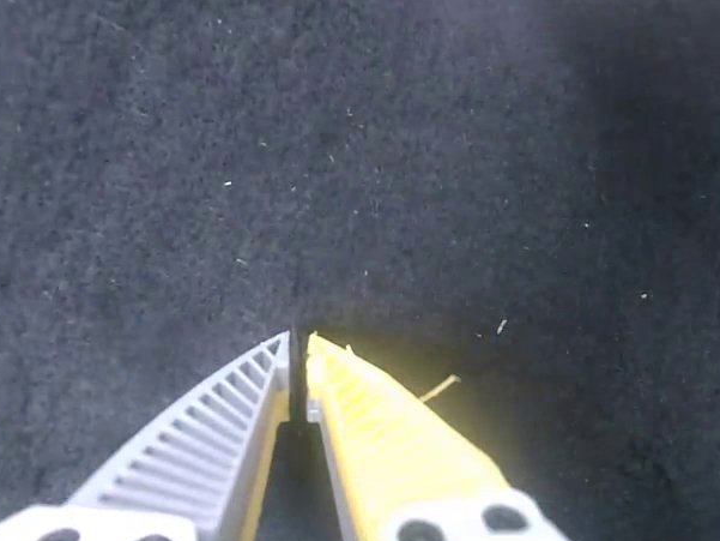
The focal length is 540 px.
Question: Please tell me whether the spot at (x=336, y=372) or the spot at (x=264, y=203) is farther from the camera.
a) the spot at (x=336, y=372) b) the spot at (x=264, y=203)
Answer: b)

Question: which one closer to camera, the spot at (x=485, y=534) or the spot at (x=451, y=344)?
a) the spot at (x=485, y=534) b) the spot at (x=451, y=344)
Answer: a)

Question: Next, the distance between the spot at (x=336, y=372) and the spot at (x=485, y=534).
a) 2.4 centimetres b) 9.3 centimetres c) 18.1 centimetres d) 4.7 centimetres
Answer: d)

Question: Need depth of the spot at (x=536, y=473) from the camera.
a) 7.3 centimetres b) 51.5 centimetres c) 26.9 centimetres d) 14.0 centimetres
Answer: d)

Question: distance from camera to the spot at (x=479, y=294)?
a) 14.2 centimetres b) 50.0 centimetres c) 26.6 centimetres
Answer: a)

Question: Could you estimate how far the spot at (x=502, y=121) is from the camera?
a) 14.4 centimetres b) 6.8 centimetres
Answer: a)

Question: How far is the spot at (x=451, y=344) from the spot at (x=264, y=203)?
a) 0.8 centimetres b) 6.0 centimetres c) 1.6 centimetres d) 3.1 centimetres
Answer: b)

